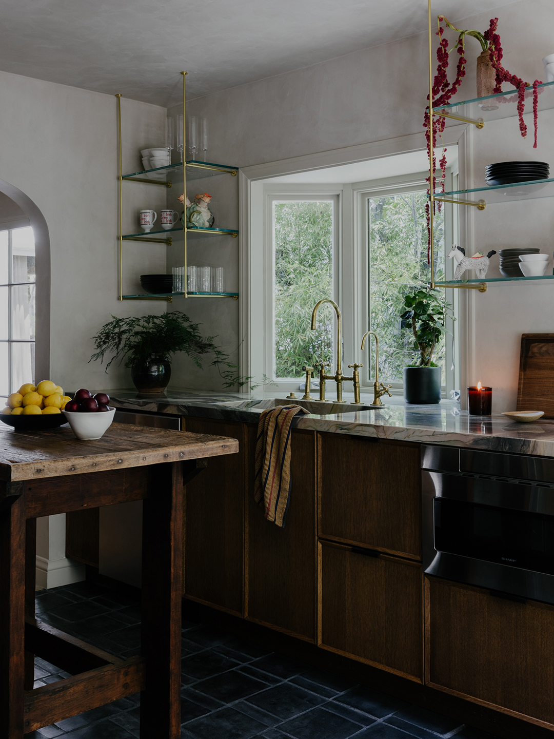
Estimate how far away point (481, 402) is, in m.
2.693
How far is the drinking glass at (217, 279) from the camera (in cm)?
383.4
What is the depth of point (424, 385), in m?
3.141
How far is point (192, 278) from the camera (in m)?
3.750
